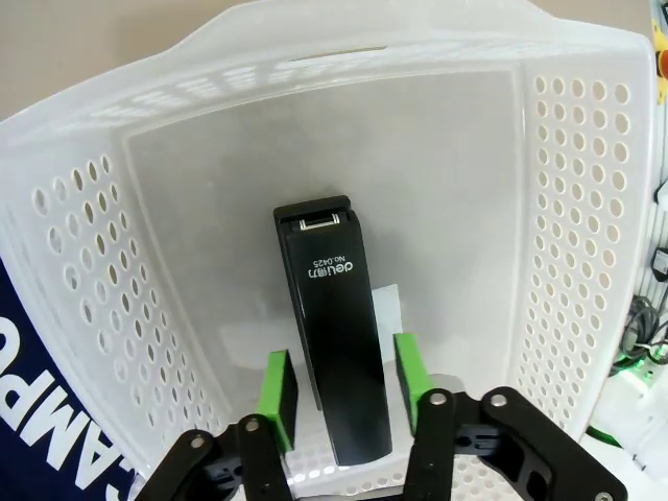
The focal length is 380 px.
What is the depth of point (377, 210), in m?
0.180
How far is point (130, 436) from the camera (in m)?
0.119
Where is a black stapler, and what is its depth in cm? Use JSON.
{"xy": [334, 335], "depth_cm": 15.0}
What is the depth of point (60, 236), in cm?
9.7
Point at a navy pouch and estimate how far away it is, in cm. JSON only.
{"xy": [31, 418], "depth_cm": 13.1}
